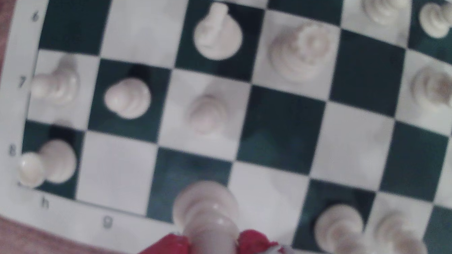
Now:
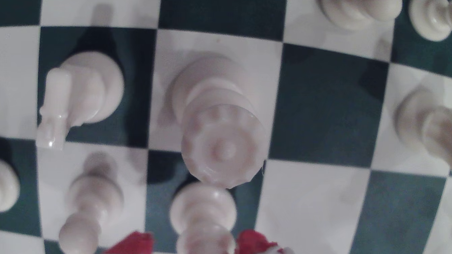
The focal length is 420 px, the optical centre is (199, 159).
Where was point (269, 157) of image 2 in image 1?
[329, 99]
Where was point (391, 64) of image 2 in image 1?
[407, 49]
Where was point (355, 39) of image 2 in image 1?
[384, 31]
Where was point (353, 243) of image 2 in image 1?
[383, 176]
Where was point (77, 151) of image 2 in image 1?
[200, 78]
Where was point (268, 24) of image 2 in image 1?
[332, 16]
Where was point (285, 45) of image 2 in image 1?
[341, 30]
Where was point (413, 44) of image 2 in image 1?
[422, 38]
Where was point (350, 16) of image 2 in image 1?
[381, 14]
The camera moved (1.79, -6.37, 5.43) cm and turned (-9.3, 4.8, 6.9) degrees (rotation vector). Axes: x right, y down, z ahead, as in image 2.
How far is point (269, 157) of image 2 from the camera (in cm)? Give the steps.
In image 1: (329, 99)
Lens distortion: too large to triangulate
Depth ≈ 13.0 cm
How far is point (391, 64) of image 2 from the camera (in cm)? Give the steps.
In image 1: (407, 49)
Lens distortion: too large to triangulate
Depth ≈ 12.0 cm
